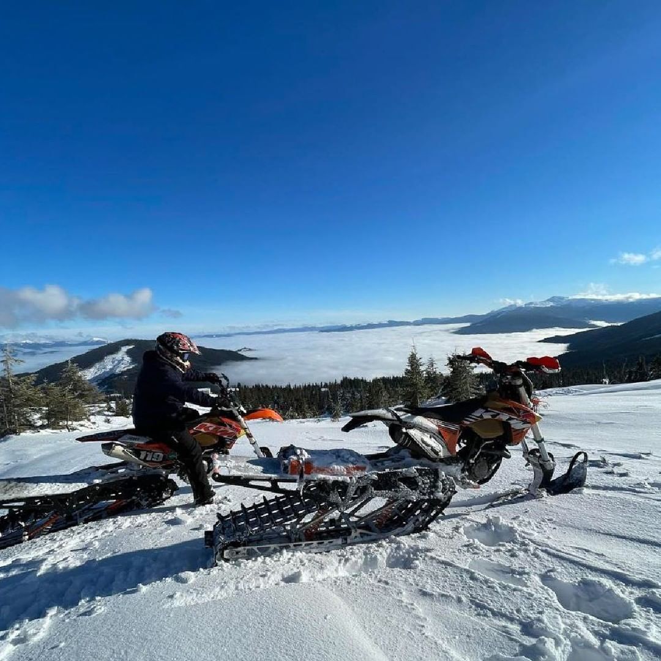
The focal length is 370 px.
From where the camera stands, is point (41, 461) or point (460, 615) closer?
point (460, 615)

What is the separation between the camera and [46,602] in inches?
116

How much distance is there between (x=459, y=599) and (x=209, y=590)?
187cm

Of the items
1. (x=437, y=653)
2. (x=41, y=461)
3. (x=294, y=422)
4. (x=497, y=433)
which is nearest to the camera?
(x=437, y=653)

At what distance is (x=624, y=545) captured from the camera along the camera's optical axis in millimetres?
3213

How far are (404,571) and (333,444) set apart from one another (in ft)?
23.6

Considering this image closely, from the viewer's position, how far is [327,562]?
3.22m

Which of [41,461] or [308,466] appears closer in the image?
[308,466]

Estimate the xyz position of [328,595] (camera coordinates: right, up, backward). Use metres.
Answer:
(-0.01, -1.97, -2.77)

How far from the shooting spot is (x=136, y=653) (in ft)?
7.40

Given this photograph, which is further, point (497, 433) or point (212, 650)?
point (497, 433)

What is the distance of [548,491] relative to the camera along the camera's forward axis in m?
4.55

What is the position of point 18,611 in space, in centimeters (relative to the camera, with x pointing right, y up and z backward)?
(-241, -218, -289)

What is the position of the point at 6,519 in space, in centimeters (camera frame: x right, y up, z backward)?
(-394, -231, -454)

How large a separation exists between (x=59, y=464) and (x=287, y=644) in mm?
8052

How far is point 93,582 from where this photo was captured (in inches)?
125

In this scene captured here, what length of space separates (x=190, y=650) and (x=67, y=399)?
34.6 metres

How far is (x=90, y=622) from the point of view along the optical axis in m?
2.59

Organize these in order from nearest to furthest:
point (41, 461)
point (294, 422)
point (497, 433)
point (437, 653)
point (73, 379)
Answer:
point (437, 653)
point (497, 433)
point (41, 461)
point (294, 422)
point (73, 379)

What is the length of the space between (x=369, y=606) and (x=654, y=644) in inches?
64.1

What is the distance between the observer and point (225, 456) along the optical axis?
12.6ft

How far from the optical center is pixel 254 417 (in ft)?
16.4

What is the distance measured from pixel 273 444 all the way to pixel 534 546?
8.41m
